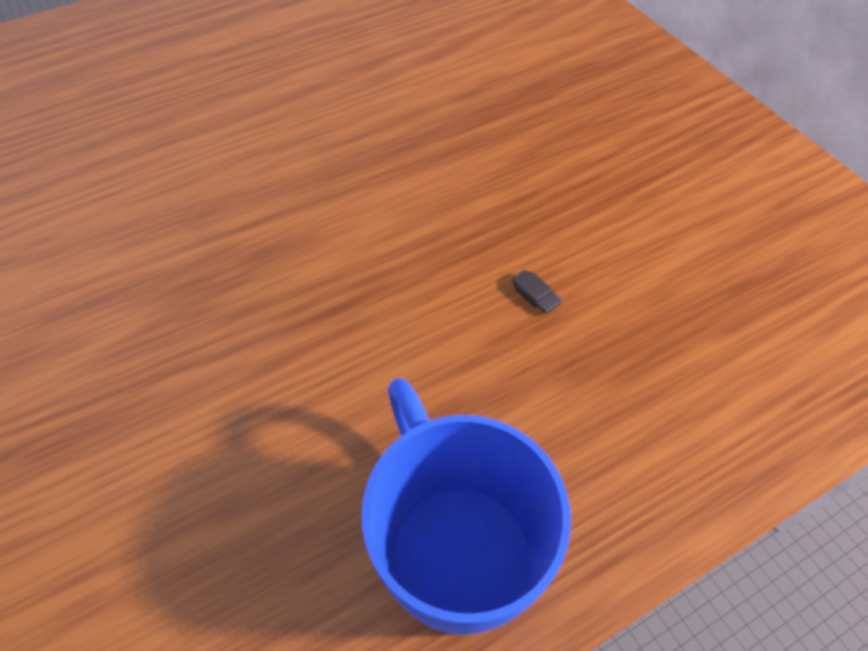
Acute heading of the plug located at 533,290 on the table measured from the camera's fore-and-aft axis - 38°
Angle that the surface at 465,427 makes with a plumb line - 3°
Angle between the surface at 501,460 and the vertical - 4°
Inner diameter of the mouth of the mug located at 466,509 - 8 centimeters
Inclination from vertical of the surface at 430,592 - 90°
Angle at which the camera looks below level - 56°
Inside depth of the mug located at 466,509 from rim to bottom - 7 centimeters
